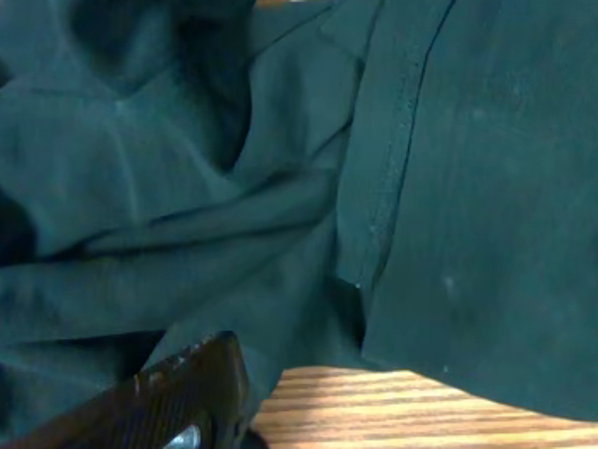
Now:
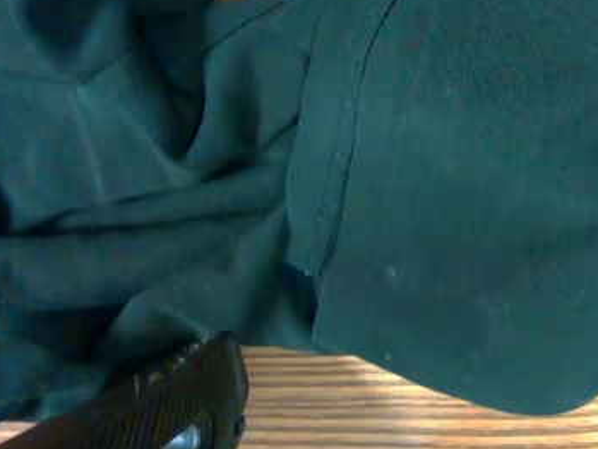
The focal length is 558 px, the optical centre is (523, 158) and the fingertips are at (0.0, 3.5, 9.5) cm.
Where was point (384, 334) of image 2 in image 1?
[441, 345]
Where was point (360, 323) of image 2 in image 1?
[415, 335]
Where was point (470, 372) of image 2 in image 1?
[533, 380]
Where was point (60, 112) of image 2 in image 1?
[96, 129]
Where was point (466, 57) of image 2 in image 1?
[535, 52]
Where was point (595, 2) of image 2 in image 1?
out of view
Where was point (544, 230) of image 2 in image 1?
out of view
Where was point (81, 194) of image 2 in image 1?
[114, 214]
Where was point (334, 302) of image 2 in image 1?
[387, 315]
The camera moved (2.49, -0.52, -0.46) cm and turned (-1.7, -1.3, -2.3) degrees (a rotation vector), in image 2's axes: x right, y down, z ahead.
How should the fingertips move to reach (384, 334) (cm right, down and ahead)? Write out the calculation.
In image 1: (441, 345)
Lens distortion: small
With the camera's turn undone = (441, 345) rotated by (1.7, 1.3, 2.3) degrees = (448, 323)
Disparity in x = 448 - 384 = 64 px
Pixels from centre = 448 - 523 = -75 px
Depth = (focal length * move right - pixels from centre * move ahead) / disparity = (558 * 2.49 - (-75) * (-0.46)) / 64 = (1389.42 - 34.5) / 64 = 1354.92 / 64 = 21.2 cm
Right of the camera = (x - centre x) * depth / focal length = (384 - 523) * 21.2 / 558 = -5.3 cm
Down from the camera = (y - centre y) * depth / focal length = (334 - 158) * 21.2 / 558 = 6.7 cm
From the fingertips = (right, down, depth) - fingertips = (-5.3, 6.7, 21.2) - (0.0, 3.5, 9.5) = (-5.3, 3.2, 11.7) cm
Between the fingers? no
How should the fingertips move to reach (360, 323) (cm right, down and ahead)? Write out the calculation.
In image 1: (415, 335)
Lens distortion: small
With the camera's turn undone = (415, 335) rotated by (1.7, 1.3, 2.3) degrees = (422, 312)
Disparity in x = 422 - 360 = 62 px
Pixels from centre = 422 - 523 = -101 px
Depth = (focal length * move right - pixels from centre * move ahead) / disparity = (558 * 2.49 - (-101) * (-0.46)) / 62 = (1389.42 - 46.46) / 62 = 1342.96 / 62 = 21.7 cm
Right of the camera = (x - centre x) * depth / focal length = (360 - 523) * 21.7 / 558 = -6.3 cm
Down from the camera = (y - centre y) * depth / focal length = (323 - 158) * 21.7 / 558 = 6.4 cm
From the fingertips = (right, down, depth) - fingertips = (-6.3, 6.4, 21.7) - (0.0, 3.5, 9.5) = (-6.3, 2.9, 12.2) cm
Between the fingers? no
